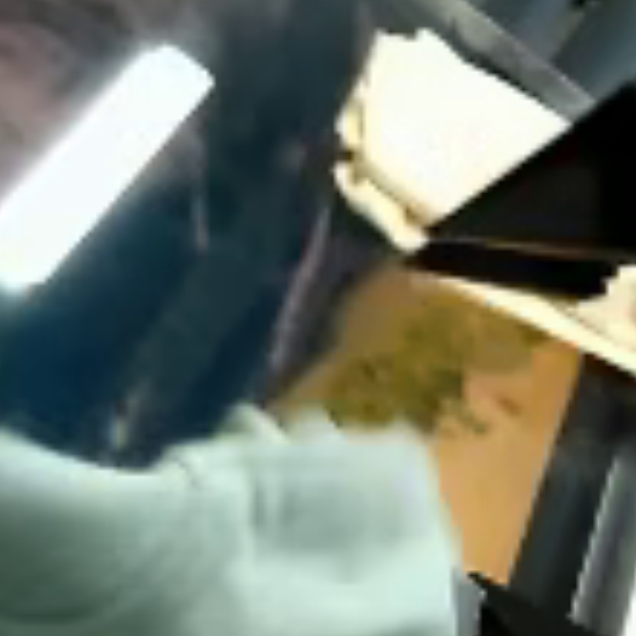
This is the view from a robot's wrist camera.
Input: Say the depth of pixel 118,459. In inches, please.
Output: The z-distance from the camera to pixel 118,459 is 25.8 inches.
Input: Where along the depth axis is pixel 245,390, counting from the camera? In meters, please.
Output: In camera coordinates, pixel 245,390 has a depth of 0.732 meters.
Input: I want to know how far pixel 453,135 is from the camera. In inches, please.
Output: The distance between the lens and pixel 453,135 is 36.3 inches.
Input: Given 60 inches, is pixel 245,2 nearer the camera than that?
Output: Yes
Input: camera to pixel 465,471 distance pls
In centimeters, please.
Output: Along the camera's viewing axis, pixel 465,471 is 79.7 centimeters out.
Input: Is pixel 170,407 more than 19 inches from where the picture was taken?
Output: Yes
